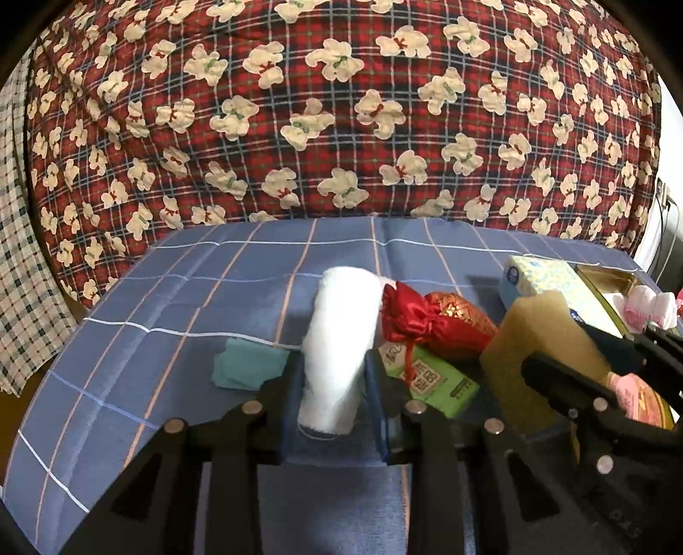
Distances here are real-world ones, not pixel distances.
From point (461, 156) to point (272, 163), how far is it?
0.955ft

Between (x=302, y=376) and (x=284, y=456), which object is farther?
(x=302, y=376)

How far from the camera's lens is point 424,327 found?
0.462ft

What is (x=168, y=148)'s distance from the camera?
318 mm

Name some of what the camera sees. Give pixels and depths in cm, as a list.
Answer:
- red plaid bear-print quilt [342,107]: 29.2 cm
- rolled white towel [340,342]: 11.1 cm
- folded teal cloth [248,367]: 17.8 cm
- blue checked cloth [179,308]: 23.8 cm
- green tissue pack [431,380]: 14.1 cm
- red satin pouch [431,325]: 14.8 cm

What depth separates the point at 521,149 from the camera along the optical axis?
310mm

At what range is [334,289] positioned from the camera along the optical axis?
12.0 centimetres

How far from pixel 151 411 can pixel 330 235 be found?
11.97 inches

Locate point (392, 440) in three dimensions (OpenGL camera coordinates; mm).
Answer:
(18, -45, -68)

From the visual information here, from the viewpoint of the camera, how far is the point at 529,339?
9.9 cm

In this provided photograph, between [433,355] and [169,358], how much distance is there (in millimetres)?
206

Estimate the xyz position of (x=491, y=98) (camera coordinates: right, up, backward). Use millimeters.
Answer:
(240, 296, -261)

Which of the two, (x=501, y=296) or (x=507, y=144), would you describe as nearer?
(x=501, y=296)

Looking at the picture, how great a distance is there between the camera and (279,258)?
1.033ft

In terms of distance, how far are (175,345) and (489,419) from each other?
0.755 feet

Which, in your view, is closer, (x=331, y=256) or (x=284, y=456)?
(x=284, y=456)

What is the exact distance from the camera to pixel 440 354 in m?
0.15

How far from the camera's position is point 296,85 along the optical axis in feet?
0.88
